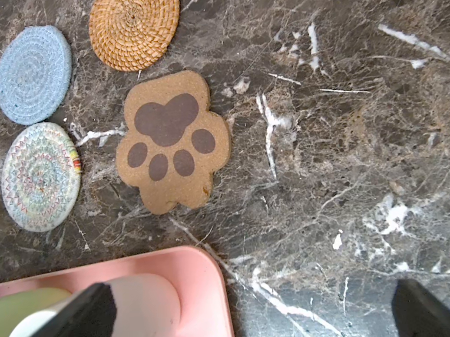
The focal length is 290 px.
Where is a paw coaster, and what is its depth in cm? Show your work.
Pixel: (174, 146)
Opposite edges: (152, 81), (189, 207)
Size in the image = √((189 − 152)² + (207 − 81)²) = 131 px
Actual size ≈ 11.9 cm
Depth = focal length × actual size ÷ size in the image = 290 × 11.9 ÷ 131 = 26.3 cm
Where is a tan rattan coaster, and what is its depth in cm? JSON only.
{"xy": [134, 14], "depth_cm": 30.1}
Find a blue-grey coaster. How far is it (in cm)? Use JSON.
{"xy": [35, 61], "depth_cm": 32.7}
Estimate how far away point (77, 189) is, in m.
0.297
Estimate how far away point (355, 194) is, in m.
0.232
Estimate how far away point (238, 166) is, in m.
0.260
